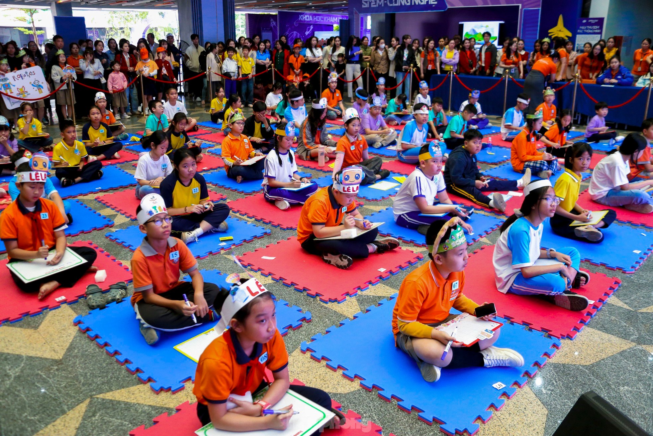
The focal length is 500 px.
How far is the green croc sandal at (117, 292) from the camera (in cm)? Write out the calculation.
Edges: (118, 282), (118, 302)
Physical size parallel to the image plane: about 20.6 cm
Size in pixels = 302 - 282 = 20 px
Depth = focal length * physical size / size in pixels = 500 * 20.6 / 20 = 515.0 cm
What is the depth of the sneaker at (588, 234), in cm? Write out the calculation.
Edges: (574, 228), (602, 238)
Physical size parallel to the image plane: about 37.2 cm
Size in pixels = sqrt((602 - 574)^2 + (238 - 228)^2) = 30 px
Depth = focal length * physical size / size in pixels = 500 * 37.2 / 30 = 620.0 cm
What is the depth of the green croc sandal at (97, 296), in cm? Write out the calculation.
Edges: (93, 284), (93, 309)
Physical size parallel to the image plane: about 24.4 cm
Size in pixels = 309 - 284 = 25 px
Depth = focal length * physical size / size in pixels = 500 * 24.4 / 25 = 488.0 cm
